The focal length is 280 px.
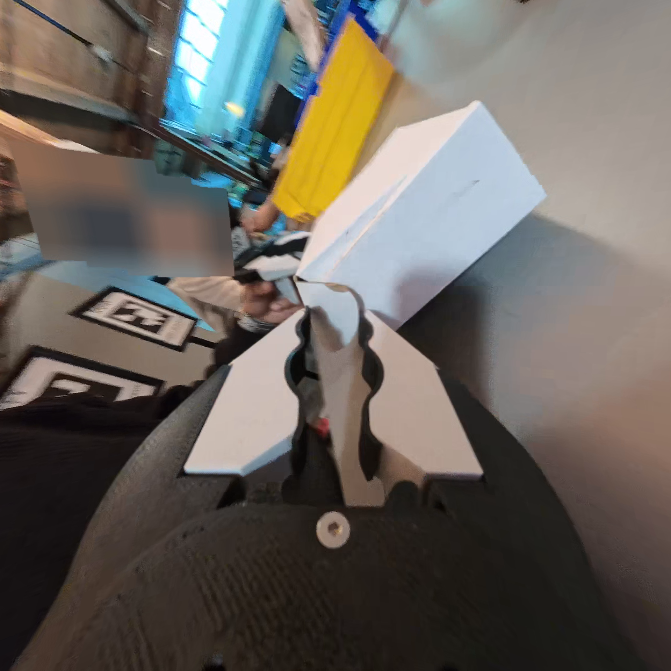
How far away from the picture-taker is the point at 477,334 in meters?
0.159

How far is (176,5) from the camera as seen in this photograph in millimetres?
4216

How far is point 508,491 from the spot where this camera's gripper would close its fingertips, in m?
0.111

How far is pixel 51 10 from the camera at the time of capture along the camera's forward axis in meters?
3.011

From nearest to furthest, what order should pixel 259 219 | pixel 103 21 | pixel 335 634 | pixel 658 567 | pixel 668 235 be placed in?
pixel 335 634 → pixel 658 567 → pixel 668 235 → pixel 259 219 → pixel 103 21

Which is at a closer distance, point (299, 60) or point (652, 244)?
point (652, 244)

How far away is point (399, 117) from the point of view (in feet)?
1.291

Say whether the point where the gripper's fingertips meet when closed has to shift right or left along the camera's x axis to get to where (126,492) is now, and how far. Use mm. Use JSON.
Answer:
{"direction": "left", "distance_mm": 44}

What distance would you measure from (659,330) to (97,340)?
181.18 inches

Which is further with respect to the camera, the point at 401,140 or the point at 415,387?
the point at 401,140

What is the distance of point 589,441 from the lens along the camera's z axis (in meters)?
0.101

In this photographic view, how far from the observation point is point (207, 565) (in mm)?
45

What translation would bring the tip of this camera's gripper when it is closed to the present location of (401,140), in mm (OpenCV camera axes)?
(36, -93, 2)

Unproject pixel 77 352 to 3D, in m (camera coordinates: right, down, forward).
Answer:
(-3.111, 0.209, 3.393)

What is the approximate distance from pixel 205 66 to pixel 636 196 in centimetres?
716.5

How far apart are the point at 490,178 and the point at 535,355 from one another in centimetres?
7.9

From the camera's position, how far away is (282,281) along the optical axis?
31.0cm

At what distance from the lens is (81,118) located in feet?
12.863

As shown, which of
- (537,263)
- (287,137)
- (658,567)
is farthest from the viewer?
(287,137)

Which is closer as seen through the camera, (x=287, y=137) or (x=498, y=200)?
(x=498, y=200)

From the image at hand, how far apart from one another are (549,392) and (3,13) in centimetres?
480.0

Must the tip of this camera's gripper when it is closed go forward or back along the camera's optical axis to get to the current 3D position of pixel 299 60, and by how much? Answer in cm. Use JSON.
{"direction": "forward", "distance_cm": 468.5}

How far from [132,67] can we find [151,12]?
79.1 cm

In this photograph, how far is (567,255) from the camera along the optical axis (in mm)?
130

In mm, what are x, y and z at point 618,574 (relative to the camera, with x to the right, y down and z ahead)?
(85, 71, 84)

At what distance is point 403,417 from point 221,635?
0.054 m

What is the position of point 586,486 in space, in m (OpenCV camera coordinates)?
(0.087, 0.052, 0.097)
